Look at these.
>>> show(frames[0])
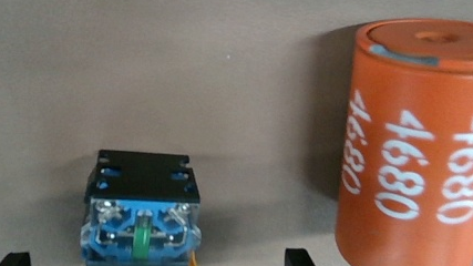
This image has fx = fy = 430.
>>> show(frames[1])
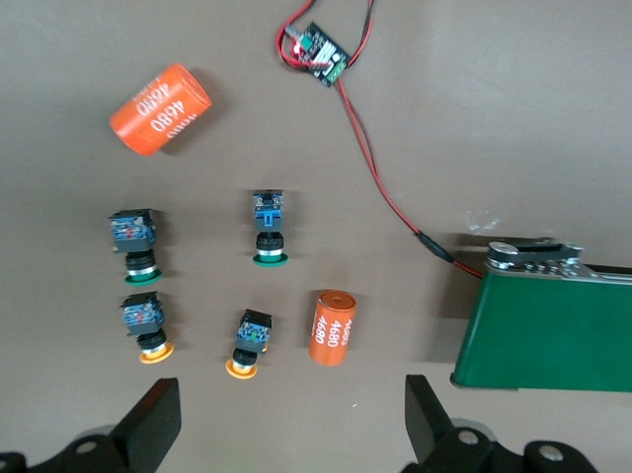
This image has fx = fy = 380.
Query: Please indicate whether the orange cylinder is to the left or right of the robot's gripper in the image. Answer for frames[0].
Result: right
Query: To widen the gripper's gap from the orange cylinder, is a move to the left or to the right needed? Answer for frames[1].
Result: right
